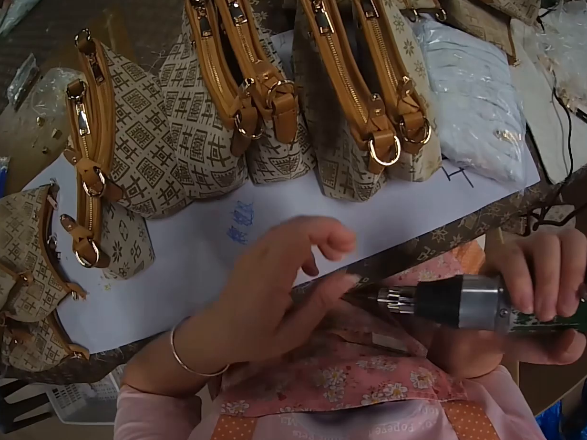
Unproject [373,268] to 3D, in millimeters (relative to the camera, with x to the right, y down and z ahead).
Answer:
(96, 58, 340)

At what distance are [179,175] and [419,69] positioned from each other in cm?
30.5

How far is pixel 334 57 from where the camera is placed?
0.237 meters

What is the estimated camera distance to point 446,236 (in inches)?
13.12

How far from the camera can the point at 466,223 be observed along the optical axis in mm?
331

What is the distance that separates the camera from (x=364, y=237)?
0.339 metres

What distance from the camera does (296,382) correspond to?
0.766 ft

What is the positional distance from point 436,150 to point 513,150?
4.82 inches

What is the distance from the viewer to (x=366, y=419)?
0.633 ft

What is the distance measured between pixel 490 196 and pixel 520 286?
26.3cm

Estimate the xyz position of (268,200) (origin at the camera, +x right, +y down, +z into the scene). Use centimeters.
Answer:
(-3.0, -2.4, 35.2)

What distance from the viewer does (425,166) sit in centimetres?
30.1

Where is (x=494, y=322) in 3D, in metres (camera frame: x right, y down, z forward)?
(0.117, 0.059, 0.134)

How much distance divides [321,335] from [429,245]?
0.601 ft

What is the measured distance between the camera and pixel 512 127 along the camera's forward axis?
0.296 m

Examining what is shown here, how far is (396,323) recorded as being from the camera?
0.414 metres

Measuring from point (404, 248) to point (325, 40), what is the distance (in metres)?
0.248

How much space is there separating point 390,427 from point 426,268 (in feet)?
1.098
